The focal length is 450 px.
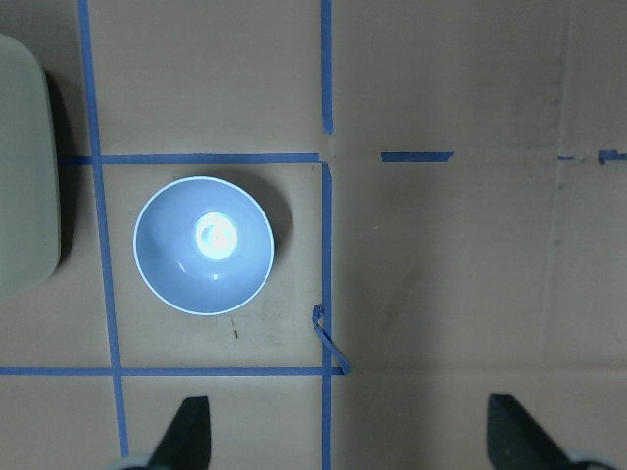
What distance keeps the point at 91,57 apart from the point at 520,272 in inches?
19.59

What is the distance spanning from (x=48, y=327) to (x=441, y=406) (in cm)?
45.4

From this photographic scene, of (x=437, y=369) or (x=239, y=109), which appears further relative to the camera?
(x=437, y=369)

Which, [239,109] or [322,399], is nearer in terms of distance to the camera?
[239,109]

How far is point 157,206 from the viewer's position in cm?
44.2

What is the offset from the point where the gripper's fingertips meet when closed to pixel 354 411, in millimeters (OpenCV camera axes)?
(30, 146, 362)

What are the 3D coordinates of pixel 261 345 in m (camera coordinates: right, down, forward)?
(-0.064, 0.125, 0.510)

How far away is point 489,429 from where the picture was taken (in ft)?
0.478

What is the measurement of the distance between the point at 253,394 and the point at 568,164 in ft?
1.385

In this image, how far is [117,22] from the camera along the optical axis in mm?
447

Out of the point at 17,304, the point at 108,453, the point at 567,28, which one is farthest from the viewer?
the point at 108,453

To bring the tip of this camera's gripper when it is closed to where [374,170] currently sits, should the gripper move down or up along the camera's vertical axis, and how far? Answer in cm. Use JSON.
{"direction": "up", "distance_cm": 12.4}

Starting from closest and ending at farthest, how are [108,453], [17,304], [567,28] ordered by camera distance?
[567,28] → [17,304] → [108,453]

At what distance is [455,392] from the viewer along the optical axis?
516 millimetres

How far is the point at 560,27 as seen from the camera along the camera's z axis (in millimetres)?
442

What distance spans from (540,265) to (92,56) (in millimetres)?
512

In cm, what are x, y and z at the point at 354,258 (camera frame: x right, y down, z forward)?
(3.9, 2.6, 48.9)

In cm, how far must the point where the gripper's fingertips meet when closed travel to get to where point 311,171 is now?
33.6

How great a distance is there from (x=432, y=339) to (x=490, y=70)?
28.9 centimetres

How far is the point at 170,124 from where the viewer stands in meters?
0.466

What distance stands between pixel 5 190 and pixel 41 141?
58 mm

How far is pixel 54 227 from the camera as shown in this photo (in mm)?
467

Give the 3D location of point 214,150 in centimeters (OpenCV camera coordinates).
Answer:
(-10.8, -8.7, 47.1)

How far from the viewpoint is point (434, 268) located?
19.25 inches

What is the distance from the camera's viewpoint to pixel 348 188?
1.557 ft

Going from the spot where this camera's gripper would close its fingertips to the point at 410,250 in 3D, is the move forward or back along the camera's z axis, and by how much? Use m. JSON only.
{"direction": "forward", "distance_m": 0.325}
